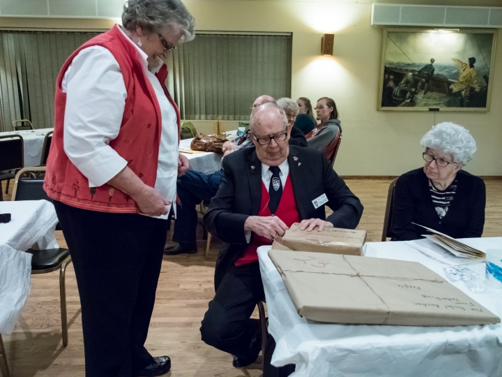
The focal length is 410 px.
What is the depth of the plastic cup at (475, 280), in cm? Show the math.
Endpoints: (477, 263), (477, 293)
Physical span ≈ 8.1 cm
Span in pixels = 293 − 263 = 30 px
Depth = focal length × physical span ÷ span in pixels = 410 × 8.1 ÷ 30 = 110.7 cm
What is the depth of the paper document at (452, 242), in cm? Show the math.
Endpoints: (412, 223), (483, 257)
Physical span ≈ 26.2 cm
Span in pixels = √((483 − 412)² + (257 − 223)²) = 79 px
Depth = focal length × physical span ÷ span in pixels = 410 × 26.2 ÷ 79 = 136.0 cm
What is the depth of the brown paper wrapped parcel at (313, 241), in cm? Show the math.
Endpoints: (275, 237), (364, 244)
Physical span ≈ 27.7 cm
Span in pixels = √((364 − 275)² + (244 − 237)²) = 89 px
Depth = focal length × physical span ÷ span in pixels = 410 × 27.7 ÷ 89 = 127.6 cm
